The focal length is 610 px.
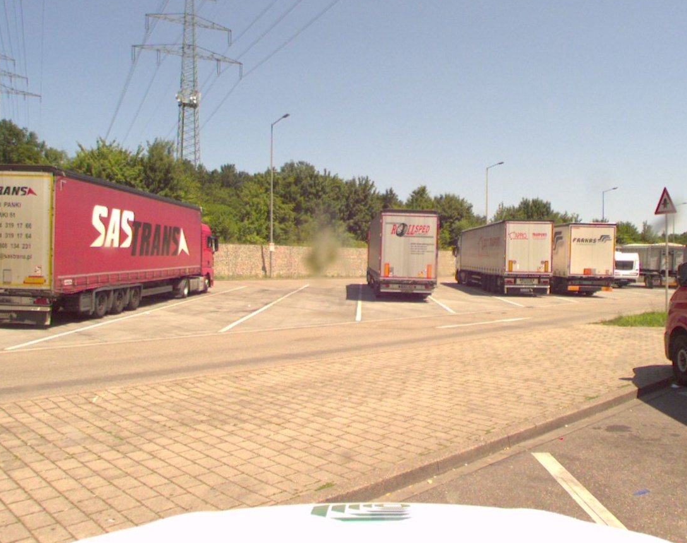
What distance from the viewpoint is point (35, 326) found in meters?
16.1

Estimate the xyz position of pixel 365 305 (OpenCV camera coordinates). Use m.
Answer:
(0.88, 1.36, 24.50)

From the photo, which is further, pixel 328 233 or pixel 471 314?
pixel 328 233

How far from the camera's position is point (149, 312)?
66.2ft

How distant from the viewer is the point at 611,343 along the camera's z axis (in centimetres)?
1147

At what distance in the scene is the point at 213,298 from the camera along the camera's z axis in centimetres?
2673

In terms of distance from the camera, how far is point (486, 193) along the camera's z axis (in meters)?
68.4

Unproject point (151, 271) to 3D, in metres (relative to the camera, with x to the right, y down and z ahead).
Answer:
(-6.90, 0.00, 22.12)

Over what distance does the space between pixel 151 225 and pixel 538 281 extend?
19924 mm

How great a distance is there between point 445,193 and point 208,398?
68944mm

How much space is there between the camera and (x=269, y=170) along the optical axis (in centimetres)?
5683

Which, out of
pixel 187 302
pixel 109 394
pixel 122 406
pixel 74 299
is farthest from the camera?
pixel 187 302

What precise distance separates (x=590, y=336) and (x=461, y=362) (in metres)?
4.53

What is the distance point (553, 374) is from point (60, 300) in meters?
15.0

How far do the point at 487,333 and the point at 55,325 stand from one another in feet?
36.8

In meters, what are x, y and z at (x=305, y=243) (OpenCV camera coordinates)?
(-3.36, -2.45, 53.91)

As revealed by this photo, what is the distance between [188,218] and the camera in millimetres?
26422

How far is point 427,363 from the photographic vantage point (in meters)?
9.01

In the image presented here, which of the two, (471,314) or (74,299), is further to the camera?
(471,314)

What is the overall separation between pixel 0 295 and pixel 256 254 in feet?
106

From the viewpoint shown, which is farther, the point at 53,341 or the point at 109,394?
the point at 53,341

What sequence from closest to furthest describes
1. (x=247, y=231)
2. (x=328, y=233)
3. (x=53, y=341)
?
(x=53, y=341), (x=247, y=231), (x=328, y=233)

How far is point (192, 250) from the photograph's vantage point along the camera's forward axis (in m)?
27.2
